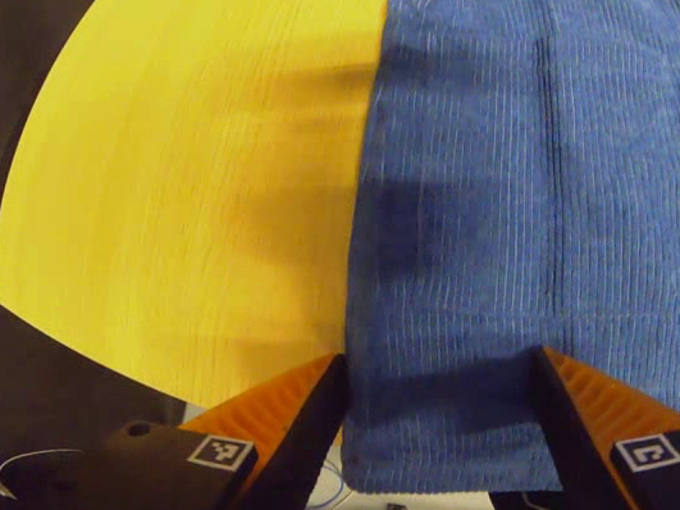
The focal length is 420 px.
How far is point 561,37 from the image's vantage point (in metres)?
0.14

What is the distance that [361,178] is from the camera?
172mm

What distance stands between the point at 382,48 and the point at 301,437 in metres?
0.19

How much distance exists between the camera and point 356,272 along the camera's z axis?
167mm

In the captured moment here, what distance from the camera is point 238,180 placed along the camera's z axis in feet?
0.66

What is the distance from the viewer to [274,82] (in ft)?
0.66

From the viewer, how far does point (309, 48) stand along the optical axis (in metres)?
0.20

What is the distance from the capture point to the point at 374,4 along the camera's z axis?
0.611ft

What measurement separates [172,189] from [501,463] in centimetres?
22.5

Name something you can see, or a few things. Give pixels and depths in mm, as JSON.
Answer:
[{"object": "round pale wooden counter", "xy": [168, 176], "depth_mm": 221}, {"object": "blue corduroy buttoned garment", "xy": [629, 176], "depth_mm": 130}]

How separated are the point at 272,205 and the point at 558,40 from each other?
0.526 ft

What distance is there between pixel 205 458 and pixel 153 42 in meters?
0.31

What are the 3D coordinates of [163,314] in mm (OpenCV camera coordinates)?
(-101, 38, 214)

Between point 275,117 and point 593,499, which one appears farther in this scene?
point 275,117

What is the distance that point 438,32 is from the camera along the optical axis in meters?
0.16

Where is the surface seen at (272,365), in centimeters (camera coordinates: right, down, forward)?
(-3.4, 5.8, 18.5)

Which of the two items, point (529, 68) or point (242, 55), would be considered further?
point (242, 55)

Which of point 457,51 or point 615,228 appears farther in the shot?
point 457,51
